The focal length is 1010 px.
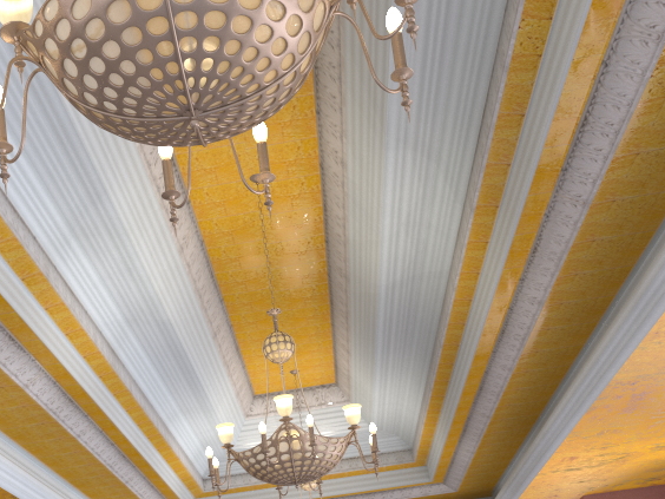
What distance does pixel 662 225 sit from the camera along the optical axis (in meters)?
5.85

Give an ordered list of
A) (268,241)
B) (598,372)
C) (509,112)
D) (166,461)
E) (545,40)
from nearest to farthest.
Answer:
1. (545,40)
2. (509,112)
3. (598,372)
4. (268,241)
5. (166,461)

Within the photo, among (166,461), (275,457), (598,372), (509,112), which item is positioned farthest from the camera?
(166,461)

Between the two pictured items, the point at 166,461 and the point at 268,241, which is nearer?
the point at 268,241

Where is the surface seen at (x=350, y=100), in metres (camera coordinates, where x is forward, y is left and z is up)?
(5.94, -0.08, 0.76)

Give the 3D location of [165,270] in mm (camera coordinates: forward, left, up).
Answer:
(7173, 1150, -134)

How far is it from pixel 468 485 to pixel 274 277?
14.6 ft

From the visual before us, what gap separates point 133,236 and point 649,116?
10.1ft

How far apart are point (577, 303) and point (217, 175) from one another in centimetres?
243

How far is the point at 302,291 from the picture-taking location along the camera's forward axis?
879 centimetres

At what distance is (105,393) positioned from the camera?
25.1 ft

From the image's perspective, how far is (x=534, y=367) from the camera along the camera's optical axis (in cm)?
781

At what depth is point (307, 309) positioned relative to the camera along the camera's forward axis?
915 cm

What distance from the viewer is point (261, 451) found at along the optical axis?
5.95 meters

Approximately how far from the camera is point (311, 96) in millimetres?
6318

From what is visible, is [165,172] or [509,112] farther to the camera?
[509,112]

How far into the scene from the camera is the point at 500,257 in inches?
245

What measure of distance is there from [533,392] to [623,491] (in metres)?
2.36

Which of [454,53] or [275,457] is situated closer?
[454,53]

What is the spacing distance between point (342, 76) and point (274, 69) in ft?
11.0

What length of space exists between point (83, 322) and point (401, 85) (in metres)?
4.43

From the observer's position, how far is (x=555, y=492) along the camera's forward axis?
31.7ft

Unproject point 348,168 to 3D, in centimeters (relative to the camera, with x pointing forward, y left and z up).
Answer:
(662, -9, 47)
